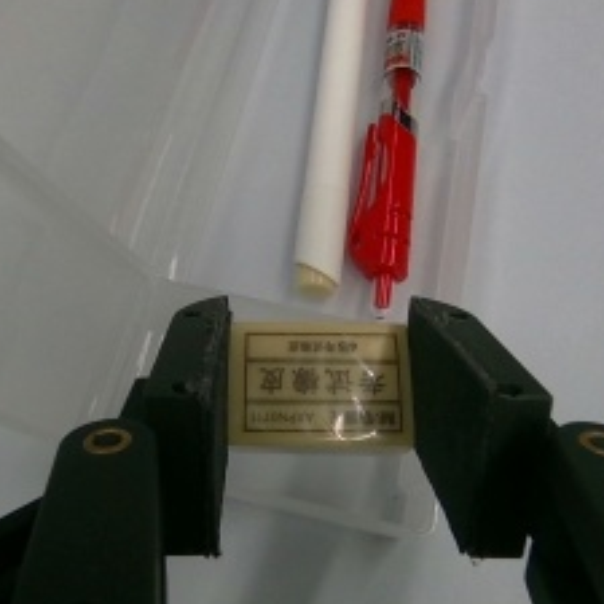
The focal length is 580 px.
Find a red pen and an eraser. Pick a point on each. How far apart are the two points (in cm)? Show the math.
Red pen: at (387, 186), depth ≈ 16.0 cm
Eraser: at (320, 395), depth ≈ 9.6 cm
Gap in the image plane ≈ 5.3 cm
Depth gap = 16.0 − 9.6 = 6.4 cm
Straight-line distance = √(gap in the image plane² + depth gap²) = √(5.3² + 6.4²) = 8.3 cm
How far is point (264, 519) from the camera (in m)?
0.137
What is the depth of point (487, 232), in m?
0.166
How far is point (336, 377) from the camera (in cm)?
9.7
